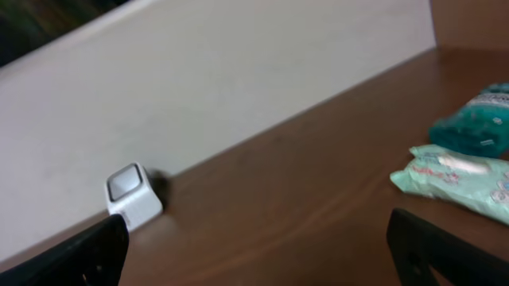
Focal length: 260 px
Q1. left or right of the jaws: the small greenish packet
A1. right

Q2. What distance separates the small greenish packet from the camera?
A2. approx. 10.6 inches

